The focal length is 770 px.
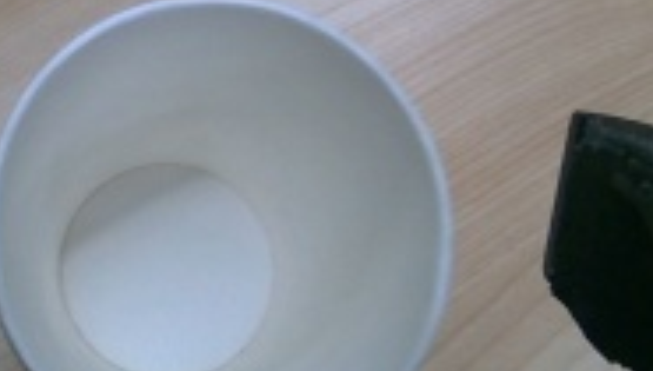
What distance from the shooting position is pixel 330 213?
149 millimetres

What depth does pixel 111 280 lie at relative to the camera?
182mm

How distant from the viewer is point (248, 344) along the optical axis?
0.182 metres

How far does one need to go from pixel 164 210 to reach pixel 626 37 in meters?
0.148

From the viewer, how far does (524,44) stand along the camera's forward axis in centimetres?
23.5

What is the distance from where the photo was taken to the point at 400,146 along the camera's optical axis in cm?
12.9

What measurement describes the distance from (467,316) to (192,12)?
0.123 meters

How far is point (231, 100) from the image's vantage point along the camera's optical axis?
14.7 centimetres

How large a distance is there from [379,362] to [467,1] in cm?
13.9

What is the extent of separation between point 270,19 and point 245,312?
3.41 inches

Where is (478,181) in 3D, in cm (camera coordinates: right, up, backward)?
(3.9, 0.1, -22.0)

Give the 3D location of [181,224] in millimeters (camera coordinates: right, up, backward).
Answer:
(-37, -10, -190)

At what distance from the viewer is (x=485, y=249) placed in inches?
8.50

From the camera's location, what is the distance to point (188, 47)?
12.8 cm

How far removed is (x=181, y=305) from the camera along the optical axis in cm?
18.5

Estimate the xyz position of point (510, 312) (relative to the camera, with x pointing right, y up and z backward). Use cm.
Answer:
(4.5, -3.2, -21.4)

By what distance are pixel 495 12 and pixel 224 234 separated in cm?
10.6
